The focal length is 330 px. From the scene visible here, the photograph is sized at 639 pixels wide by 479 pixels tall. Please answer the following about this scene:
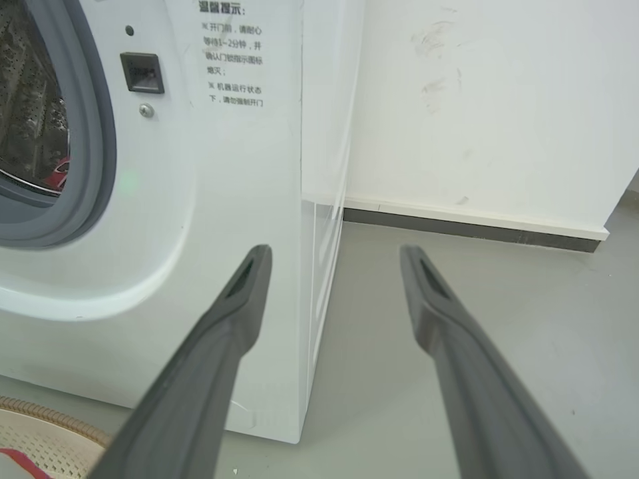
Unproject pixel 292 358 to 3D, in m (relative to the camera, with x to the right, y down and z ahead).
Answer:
(-0.026, 0.114, 0.318)

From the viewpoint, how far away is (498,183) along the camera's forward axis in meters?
0.791

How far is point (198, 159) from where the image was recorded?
202 mm

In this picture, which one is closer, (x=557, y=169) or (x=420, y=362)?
(x=420, y=362)

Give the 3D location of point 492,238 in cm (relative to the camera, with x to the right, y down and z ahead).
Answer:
(47.2, -0.4, 87.7)

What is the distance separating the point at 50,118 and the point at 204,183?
580 mm

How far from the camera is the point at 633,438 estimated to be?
485 mm

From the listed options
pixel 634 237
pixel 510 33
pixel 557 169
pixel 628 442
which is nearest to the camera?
pixel 628 442

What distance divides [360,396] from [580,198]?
719 mm

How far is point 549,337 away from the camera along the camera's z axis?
25.19 inches

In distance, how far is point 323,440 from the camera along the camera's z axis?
1.588 ft

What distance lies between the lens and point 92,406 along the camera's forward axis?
500 millimetres

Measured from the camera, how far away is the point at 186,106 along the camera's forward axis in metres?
0.184

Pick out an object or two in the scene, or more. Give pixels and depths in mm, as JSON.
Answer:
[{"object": "washer", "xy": [206, 200], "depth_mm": 219}, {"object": "white wall", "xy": [492, 100], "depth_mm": 691}]

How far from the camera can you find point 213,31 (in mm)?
157

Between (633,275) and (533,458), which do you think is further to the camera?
(633,275)

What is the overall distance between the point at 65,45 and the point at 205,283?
179 mm

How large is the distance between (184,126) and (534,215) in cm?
88.7
